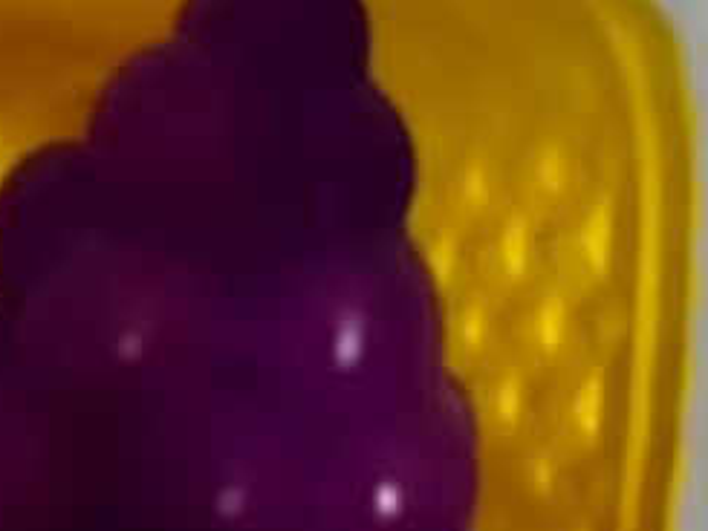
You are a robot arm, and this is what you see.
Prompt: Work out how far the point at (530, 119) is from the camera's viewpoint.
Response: Approximately 8.2 inches

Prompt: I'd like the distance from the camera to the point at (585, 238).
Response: Approximately 8.0 inches

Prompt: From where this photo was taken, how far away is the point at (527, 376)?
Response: Approximately 8.4 inches

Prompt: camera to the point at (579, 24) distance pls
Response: Approximately 7.4 inches

